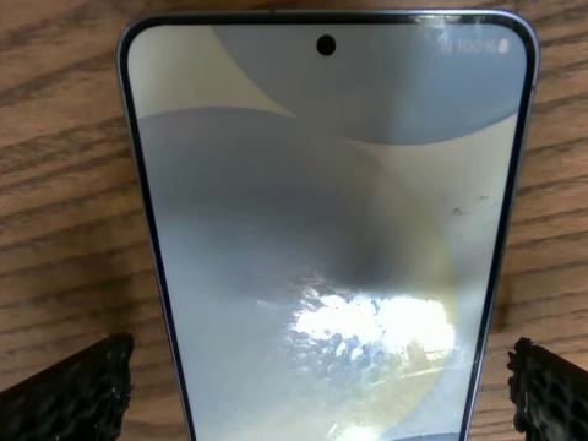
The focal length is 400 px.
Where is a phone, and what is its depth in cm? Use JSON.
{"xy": [330, 123], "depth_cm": 7.5}
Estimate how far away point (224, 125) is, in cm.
7.5
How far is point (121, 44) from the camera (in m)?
0.070
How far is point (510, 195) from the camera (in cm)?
8.1
